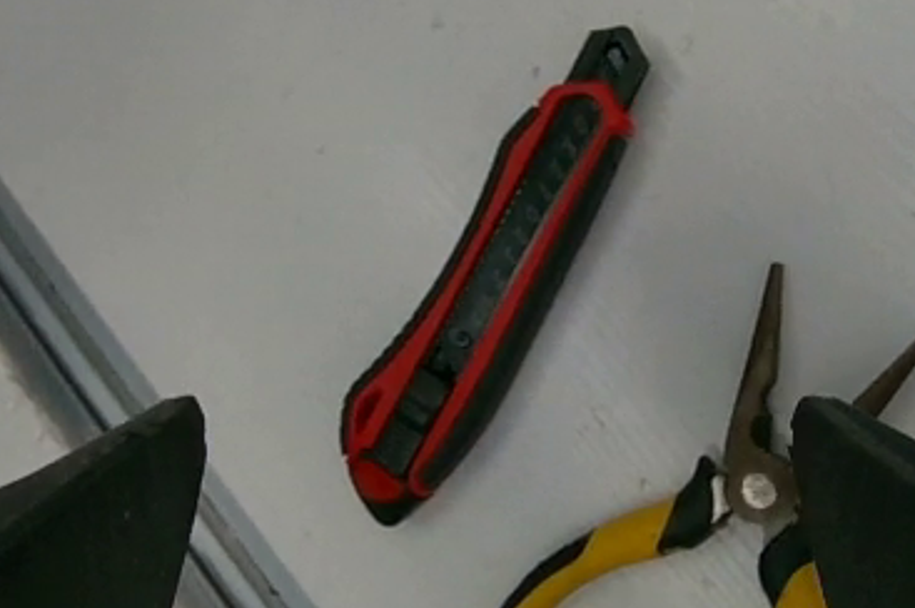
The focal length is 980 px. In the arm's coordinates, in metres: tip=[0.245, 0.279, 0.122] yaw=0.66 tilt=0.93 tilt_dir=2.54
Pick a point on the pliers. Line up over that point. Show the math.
Pliers: at (656, 539)
Spot straight below the gripper: (680, 365)
Offset right in the image ≈ -0.004 m
Offset up in the image ≈ -0.046 m
Image right, in the arm's axes = (cos(yaw), sin(yaw)) = (cos(0.66), sin(0.66)) = (0.790, 0.613)
Image up, in the arm's axes = (-sin(yaw), cos(yaw)) = (-0.613, 0.790)
Move = offset right × image right + offset up × image up = -0.004 × (0.790, 0.613) + (-0.046) × (-0.613, 0.790) = (0.025, -0.039) m
New position = tip + move = (0.245, 0.279) + (0.025, -0.039) = (0.270, 0.240) m
Distance to move = √(0.025² + (-0.039)²) = 0.046 m
Lined up already (within 0.02 m)? 0.046 ≥ 0.02, so no
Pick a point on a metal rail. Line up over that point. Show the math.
Metal rail: at (73, 342)
Spot straight below the gripper: (680, 365)
Offset right in the image ≈ -0.224 m
Offset up in the image ≈ 0.005 m
Image right, in the arm's axes = (cos(yaw), sin(yaw)) = (cos(0.66), sin(0.66)) = (0.790, 0.613)
Image up, in the arm's axes = (-sin(yaw), cos(yaw)) = (-0.613, 0.790)
Move = offset right × image right + offset up × image up = -0.224 × (0.790, 0.613) + 0.005 × (-0.613, 0.790) = (-0.180, -0.133) m
New position = tip + move = (0.245, 0.279) + (-0.180, -0.133) = (0.065, 0.146) m
Distance to move = √((-0.180)² + (-0.133)²) = 0.224 m
Lined up already (within 0.02 m)? 0.224 ≥ 0.02, so no
